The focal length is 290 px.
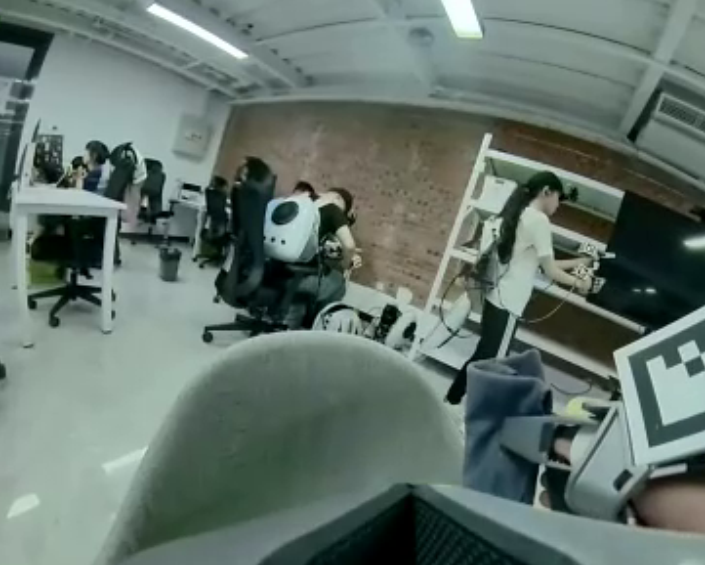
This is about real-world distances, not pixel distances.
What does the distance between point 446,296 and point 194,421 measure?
7.613 ft

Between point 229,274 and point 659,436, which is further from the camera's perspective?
point 229,274

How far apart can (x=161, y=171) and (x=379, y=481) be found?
478.0 cm

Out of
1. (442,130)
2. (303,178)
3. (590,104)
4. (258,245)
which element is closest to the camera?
(258,245)

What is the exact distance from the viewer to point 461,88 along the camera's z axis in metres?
2.888

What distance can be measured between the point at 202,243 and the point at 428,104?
3182 millimetres

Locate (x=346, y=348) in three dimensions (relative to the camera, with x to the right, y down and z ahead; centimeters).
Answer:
(-0.7, 6.3, 27.9)

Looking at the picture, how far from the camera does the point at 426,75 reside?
2739 millimetres

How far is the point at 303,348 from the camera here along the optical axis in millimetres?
264

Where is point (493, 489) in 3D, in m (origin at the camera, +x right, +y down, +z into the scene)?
(0.106, 0.161, 0.177)

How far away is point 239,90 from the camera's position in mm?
4517

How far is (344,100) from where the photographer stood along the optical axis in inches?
139.97

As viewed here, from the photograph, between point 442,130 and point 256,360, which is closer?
point 256,360

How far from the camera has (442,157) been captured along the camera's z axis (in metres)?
2.905

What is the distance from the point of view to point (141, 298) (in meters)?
2.212

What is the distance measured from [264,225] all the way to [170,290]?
5.065 ft

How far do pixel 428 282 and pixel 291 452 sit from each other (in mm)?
2834

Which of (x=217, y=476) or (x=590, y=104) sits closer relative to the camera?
(x=217, y=476)

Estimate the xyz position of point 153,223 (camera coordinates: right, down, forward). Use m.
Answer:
(-2.920, -0.930, 4.129)

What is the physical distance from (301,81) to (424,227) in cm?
279.7

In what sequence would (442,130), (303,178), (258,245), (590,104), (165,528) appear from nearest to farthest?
1. (165,528)
2. (258,245)
3. (590,104)
4. (442,130)
5. (303,178)

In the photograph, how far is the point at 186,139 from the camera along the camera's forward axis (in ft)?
14.769

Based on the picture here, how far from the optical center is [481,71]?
2.494 m
